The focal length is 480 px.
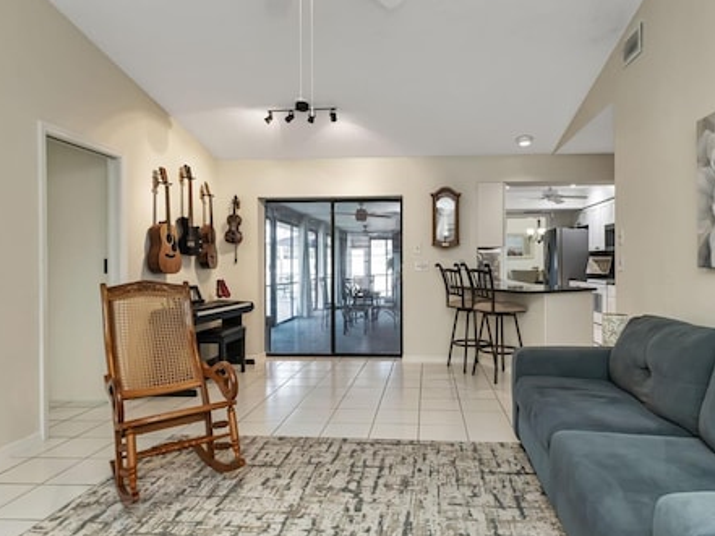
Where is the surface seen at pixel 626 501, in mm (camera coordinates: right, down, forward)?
(806, 695, 1431)

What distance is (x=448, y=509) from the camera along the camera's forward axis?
2.30m

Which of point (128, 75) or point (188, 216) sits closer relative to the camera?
point (128, 75)

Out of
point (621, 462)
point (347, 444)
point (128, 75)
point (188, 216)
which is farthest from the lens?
point (188, 216)

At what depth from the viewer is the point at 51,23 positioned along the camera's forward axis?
343cm

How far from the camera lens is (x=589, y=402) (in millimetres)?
2369

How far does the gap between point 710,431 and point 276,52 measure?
3.66 meters

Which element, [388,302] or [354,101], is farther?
[388,302]

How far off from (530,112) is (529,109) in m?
0.07

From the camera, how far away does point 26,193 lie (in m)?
3.30

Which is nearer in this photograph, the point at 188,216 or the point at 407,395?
the point at 407,395

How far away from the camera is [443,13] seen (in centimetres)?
323

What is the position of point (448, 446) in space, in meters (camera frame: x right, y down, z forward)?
(0.58, 1.11, 3.07)

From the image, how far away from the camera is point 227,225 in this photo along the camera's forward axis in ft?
19.6

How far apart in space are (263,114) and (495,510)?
4052 mm

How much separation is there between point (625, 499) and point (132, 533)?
6.51 ft

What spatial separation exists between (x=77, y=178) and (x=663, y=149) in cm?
449

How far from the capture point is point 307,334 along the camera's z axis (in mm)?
6348

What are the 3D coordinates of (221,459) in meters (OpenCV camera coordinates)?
(-0.81, 1.14, 3.05)

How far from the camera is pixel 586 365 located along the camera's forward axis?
9.57ft

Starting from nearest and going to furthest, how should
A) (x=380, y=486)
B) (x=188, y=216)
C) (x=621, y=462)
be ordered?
(x=621, y=462) < (x=380, y=486) < (x=188, y=216)

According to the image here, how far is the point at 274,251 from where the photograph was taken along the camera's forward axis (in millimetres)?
6332

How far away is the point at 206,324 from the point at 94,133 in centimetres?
189
